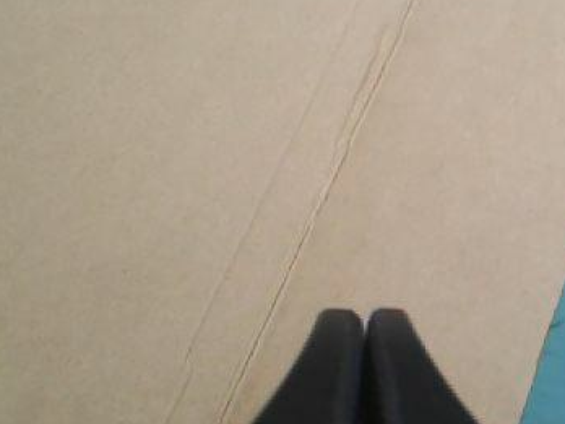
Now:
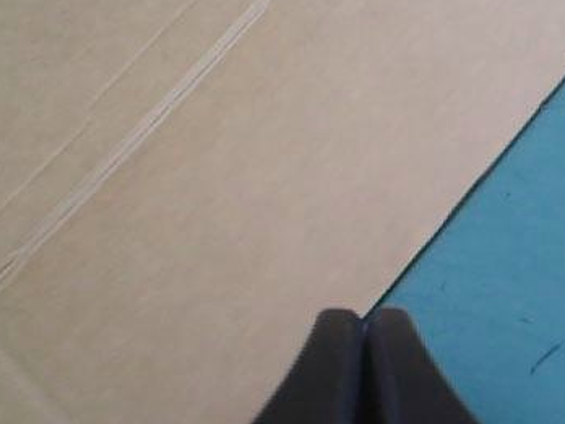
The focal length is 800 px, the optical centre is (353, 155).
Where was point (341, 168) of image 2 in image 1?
hidden
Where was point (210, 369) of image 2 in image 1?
out of view
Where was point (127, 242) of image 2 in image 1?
out of view
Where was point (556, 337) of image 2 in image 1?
out of view
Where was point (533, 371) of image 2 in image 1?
out of view
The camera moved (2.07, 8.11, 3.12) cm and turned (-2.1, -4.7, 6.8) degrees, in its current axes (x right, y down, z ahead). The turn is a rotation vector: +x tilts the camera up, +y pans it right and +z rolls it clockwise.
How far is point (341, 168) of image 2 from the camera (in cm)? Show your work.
Same point in image 1: hidden, so can't triangulate
Estimated depth ≈ 25.7 cm
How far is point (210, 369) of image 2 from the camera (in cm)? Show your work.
Same point in image 1: out of view, so can't triangulate
Estimated depth ≈ 23.9 cm
